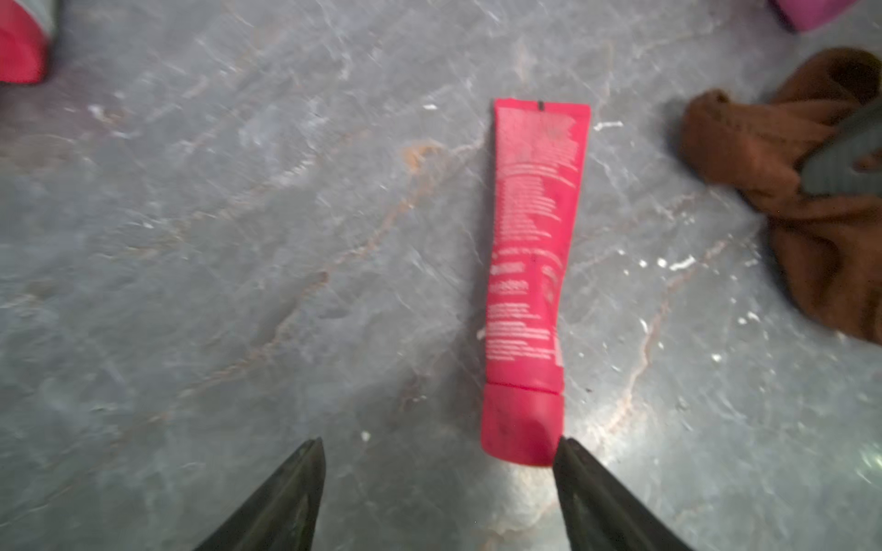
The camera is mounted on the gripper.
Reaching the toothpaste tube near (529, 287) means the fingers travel 3 centimetres right, 3 centimetres up and 4 centimetres forward.
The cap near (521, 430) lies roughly 3 centimetres from the fingertips.
